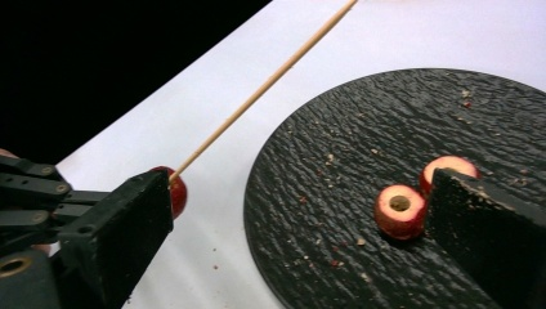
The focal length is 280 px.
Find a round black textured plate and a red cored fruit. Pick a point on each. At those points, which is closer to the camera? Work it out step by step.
Round black textured plate: pixel (356, 144), depth ≈ 21.8 cm
Red cored fruit: pixel (398, 209), depth ≈ 15.6 cm
Compare the depths: 15.6 < 21.8
Closer: red cored fruit
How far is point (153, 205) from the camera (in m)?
0.081
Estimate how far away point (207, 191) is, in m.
0.265
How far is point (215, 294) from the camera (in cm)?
19.4
